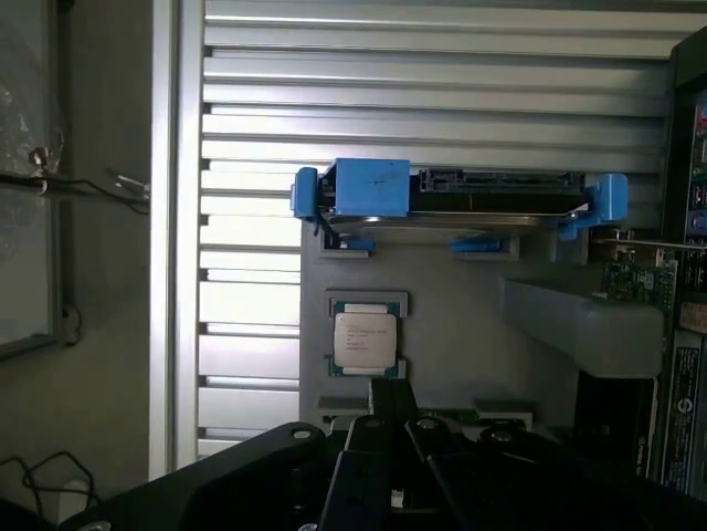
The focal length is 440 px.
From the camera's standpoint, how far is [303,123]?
0.311 metres

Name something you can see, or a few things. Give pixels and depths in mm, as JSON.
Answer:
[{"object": "cpu", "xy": [367, 340], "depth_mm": 298}, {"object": "hard drive", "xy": [453, 200], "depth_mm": 158}]

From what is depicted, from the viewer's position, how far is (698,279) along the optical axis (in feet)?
0.910

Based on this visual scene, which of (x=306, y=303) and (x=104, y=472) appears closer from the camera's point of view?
(x=306, y=303)

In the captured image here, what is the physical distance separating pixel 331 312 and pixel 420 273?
0.222 ft

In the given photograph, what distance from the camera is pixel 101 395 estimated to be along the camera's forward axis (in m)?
1.156

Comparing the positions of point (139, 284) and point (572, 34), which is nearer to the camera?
point (572, 34)

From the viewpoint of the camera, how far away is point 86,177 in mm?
1118

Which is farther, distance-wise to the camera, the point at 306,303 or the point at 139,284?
the point at 139,284

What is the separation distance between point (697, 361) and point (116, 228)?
1200mm

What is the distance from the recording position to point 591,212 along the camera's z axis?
0.160 metres

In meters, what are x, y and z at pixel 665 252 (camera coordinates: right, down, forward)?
(0.166, -0.010, 0.229)

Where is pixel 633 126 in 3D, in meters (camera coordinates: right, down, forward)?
(0.198, -0.101, 0.303)

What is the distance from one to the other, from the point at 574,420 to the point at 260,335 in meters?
0.226

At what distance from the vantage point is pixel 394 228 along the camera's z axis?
19.2 centimetres

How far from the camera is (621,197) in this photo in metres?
0.146

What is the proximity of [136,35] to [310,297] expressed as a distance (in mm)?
1126

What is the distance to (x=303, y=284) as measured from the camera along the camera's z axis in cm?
31.1
